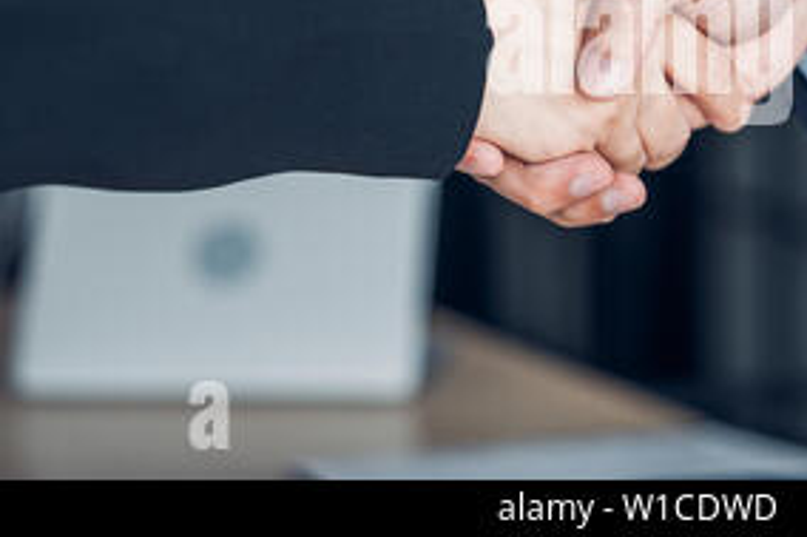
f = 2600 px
As far as I can tell, the laptop is 2.03 metres from the camera.
The depth of the spot at x=129, y=32 is 1.39 metres.
The actual distance between the laptop at x=228, y=294 and the spot at x=129, y=32 is close to 0.67 metres.
The z-distance from the camera to the spot at x=552, y=171 is 1.70 metres.
The direct distance between the spot at x=552, y=171 and the spot at x=83, y=208 works out to 0.52 metres.
The image puts the spot at x=163, y=345 at a depth of 2.03 metres.
Looking through the camera, the spot at x=83, y=208 is about 2.05 metres away.
